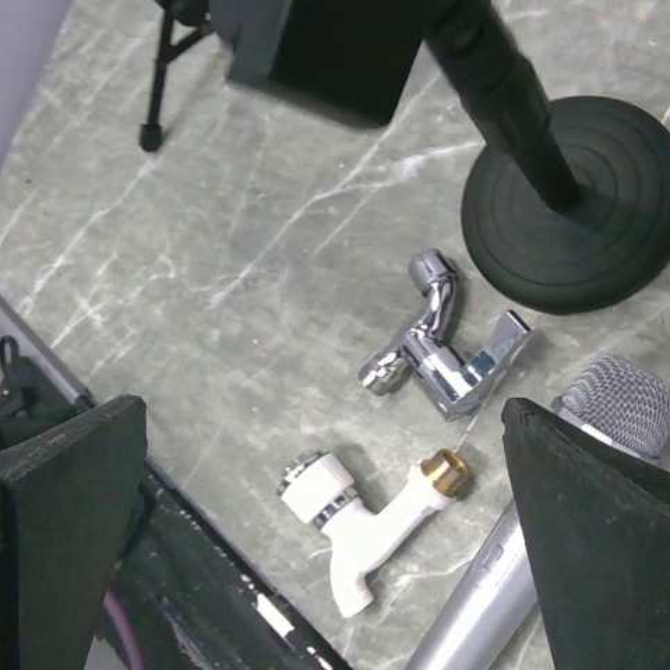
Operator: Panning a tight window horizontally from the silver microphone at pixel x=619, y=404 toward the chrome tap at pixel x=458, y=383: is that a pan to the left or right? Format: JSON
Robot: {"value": "left"}
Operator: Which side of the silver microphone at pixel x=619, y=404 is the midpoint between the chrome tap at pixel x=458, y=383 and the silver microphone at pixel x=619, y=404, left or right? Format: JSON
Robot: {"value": "left"}
